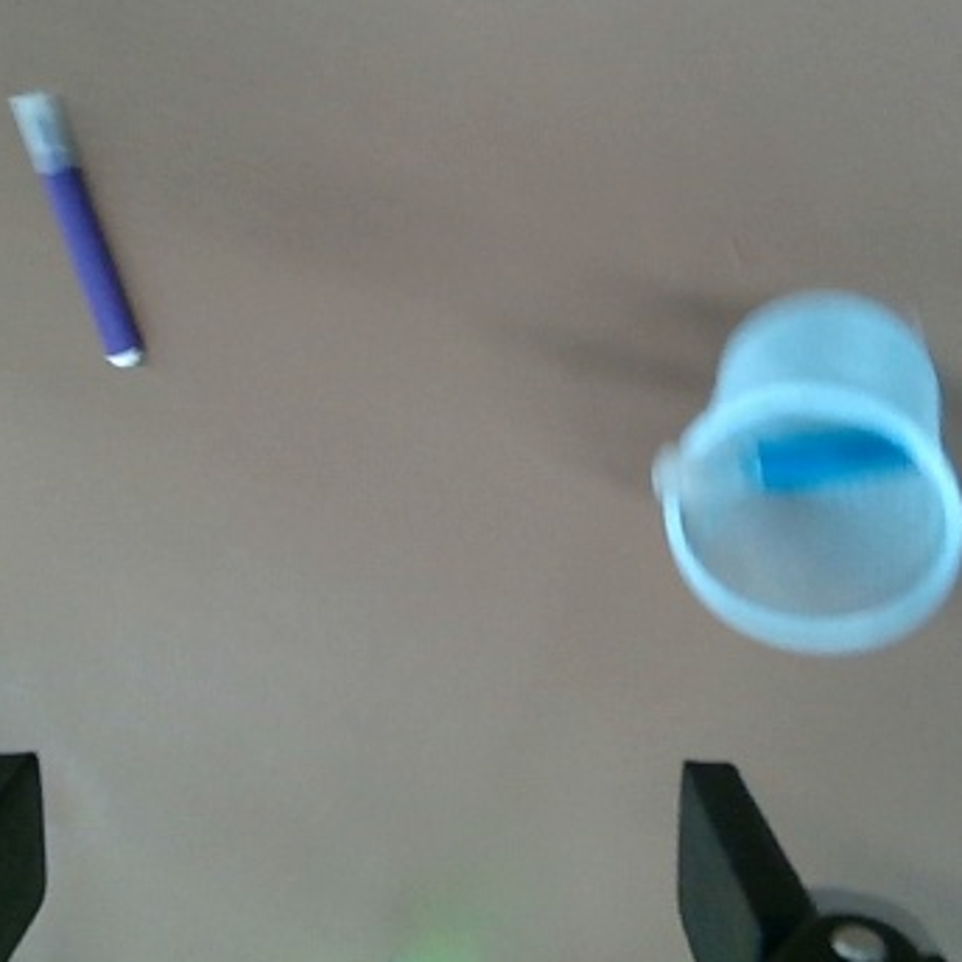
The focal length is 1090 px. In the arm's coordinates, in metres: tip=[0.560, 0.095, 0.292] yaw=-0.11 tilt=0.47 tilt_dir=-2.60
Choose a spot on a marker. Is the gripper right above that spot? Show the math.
Marker: at (823, 460)
Going straight down, the gripper lands at: (694, 269)
Gap right in the image ≈ 0.057 m
Gap up in the image ≈ -0.059 m
Image right, in the arm's axes = (cos(yaw), sin(yaw)) = (cos(-0.11), sin(-0.11)) = (0.994, -0.110)
Image up, in the arm's axes = (-sin(yaw), cos(yaw)) = (0.110, 0.994)
Move = gap right · image right + gap up · image up = 0.057 · (0.994, -0.110) + (-0.059) · (0.110, 0.994) = (0.050, -0.065) m
Target = tip + move = (0.560, 0.095) + (0.050, -0.065) = (0.610, 0.030) m
Distance to move = √(0.050² + (-0.065)²) = 0.082 m
Lined up (within 0.02 m)? 0.082 ≥ 0.02, so no
